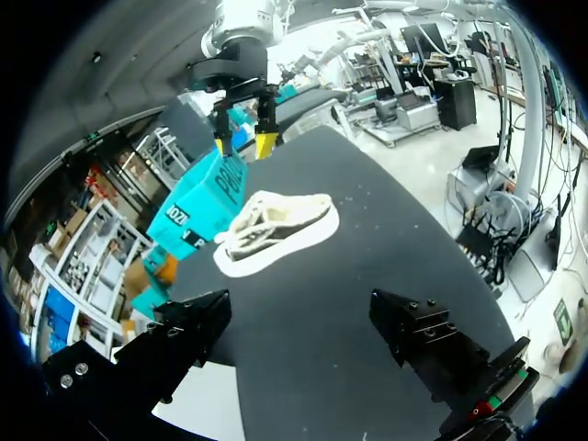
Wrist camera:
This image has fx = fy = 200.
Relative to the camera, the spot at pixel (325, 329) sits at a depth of 0.2m.
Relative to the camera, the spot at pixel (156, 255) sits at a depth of 1.3m.
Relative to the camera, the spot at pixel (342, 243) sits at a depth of 0.3m.
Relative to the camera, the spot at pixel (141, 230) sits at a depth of 2.5m.
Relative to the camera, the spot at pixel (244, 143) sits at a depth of 1.4m.
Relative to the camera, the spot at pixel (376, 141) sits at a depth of 1.9m.
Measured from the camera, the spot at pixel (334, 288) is 0.3m away.
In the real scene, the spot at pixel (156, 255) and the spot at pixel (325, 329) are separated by 1.6m, point to point.
